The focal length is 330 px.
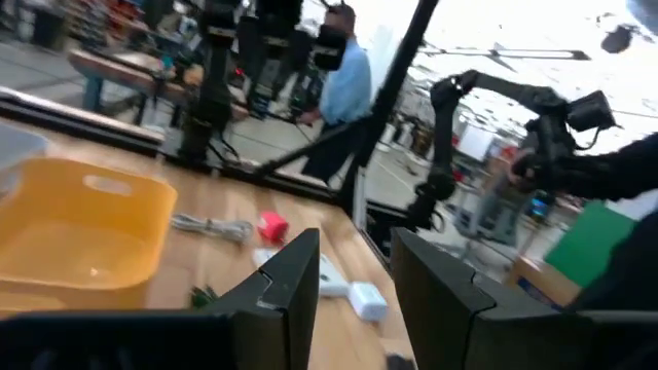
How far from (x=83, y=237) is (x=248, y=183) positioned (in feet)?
1.260

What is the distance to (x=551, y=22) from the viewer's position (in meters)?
3.050

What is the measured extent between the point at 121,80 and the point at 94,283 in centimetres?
144.9

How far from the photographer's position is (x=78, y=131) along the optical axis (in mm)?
621

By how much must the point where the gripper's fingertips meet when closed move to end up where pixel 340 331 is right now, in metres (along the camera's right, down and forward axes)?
(0.001, 0.150, 0.281)

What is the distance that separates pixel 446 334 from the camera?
70mm

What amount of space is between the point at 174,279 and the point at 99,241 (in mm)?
97

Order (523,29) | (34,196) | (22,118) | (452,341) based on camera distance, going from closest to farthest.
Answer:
(452,341) → (34,196) → (22,118) → (523,29)

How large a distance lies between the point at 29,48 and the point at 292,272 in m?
5.022

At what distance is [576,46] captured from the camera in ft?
9.941

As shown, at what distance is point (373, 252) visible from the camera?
0.640 metres

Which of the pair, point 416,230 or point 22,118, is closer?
point 22,118

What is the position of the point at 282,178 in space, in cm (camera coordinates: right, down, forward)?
(-11.7, -2.2, 79.6)

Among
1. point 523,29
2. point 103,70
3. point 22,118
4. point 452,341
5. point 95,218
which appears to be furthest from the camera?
point 523,29

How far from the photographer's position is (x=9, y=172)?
31.2 centimetres

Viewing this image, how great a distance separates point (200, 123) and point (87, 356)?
2.255 feet

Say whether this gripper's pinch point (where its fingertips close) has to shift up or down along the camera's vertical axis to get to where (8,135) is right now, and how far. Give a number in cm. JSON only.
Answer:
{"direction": "up", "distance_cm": 8.0}

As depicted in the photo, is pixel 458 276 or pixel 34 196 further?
pixel 34 196

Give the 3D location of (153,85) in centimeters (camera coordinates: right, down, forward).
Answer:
(-80.2, -46.0, 149.1)

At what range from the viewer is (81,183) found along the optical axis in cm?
37.2

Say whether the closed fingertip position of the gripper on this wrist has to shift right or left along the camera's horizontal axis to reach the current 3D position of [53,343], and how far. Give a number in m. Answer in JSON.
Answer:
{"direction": "left", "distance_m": 0.039}

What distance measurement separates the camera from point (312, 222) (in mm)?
664

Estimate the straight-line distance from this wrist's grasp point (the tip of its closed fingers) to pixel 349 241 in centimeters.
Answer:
54.7

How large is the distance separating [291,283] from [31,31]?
4882 mm

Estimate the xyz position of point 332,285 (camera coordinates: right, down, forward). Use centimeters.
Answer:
(0.2, 13.3, 45.3)

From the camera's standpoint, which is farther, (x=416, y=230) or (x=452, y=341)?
(x=416, y=230)

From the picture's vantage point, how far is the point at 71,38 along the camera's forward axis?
11.707 ft
